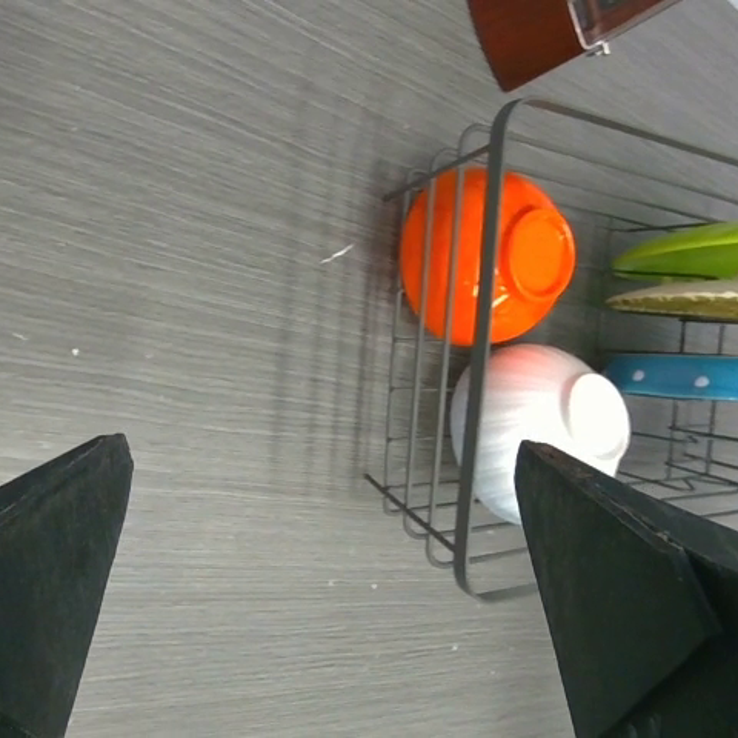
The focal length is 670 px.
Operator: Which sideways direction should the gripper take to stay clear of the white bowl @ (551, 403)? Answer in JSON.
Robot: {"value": "left"}
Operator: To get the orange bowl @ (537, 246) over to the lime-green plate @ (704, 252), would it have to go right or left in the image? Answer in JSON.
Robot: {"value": "right"}
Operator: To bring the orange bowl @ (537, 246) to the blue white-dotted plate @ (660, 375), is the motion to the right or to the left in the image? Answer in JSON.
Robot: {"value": "right"}
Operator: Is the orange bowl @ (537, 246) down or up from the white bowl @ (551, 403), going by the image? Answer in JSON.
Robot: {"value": "up"}
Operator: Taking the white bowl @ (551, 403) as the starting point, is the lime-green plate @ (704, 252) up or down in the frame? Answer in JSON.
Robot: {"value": "up"}
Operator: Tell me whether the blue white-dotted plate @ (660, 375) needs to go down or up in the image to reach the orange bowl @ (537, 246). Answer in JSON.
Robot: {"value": "up"}
